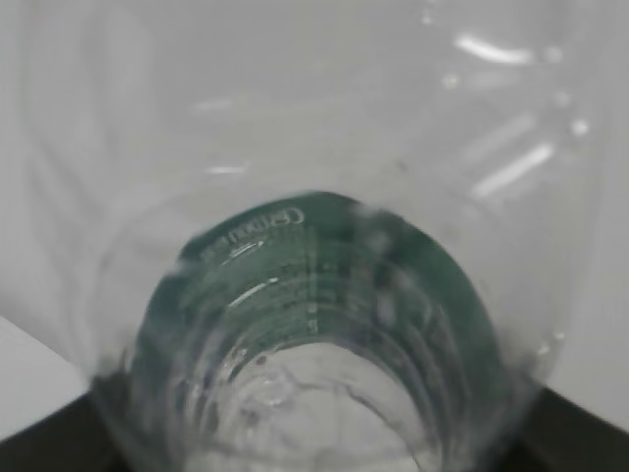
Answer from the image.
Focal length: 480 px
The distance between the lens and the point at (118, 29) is three hundred seventy-five millimetres.
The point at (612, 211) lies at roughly three hundred fifty-six millimetres from the camera.
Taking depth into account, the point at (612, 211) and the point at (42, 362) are four hundred sixty-one millimetres apart.
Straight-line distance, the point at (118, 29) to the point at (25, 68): eighty-four millimetres.
